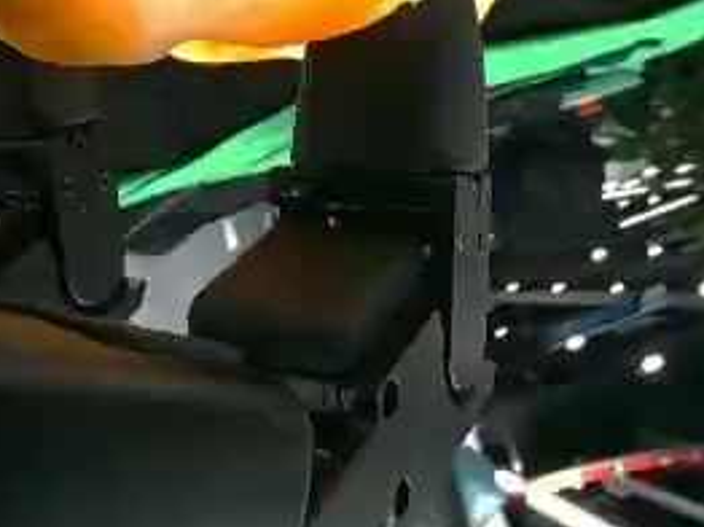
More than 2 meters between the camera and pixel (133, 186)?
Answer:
Nope.
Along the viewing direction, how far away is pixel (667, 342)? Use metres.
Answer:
Pixel (667, 342) appears at a camera distance of 5.98 meters.
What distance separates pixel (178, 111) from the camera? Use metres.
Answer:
The distance between the camera and pixel (178, 111) comes out to 0.88 meters.
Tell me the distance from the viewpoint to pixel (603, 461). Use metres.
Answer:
The camera sees pixel (603, 461) at a depth of 5.80 meters.
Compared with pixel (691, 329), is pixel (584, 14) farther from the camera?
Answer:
Nope.
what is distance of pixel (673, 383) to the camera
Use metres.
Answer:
The estimated depth of pixel (673, 383) from the camera is 5.96 meters.
